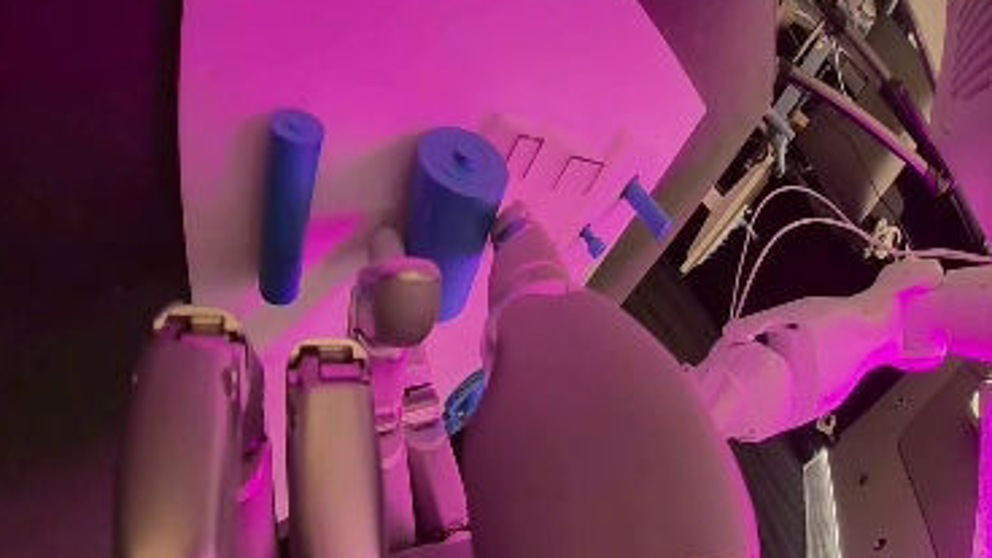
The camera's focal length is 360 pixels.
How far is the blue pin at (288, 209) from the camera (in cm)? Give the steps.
Real size: about 5.0 cm
Endpoints: (282, 306), (296, 113)
Size in pixels = sqrt((296 - 282)^2 + (306 - 113)^2) = 194 px
Depth = focal length * real size / size in pixels = 360 * 5.0 / 194 = 9.3 cm
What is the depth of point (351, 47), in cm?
8.6
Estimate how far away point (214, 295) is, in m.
0.106
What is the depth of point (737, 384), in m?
0.314
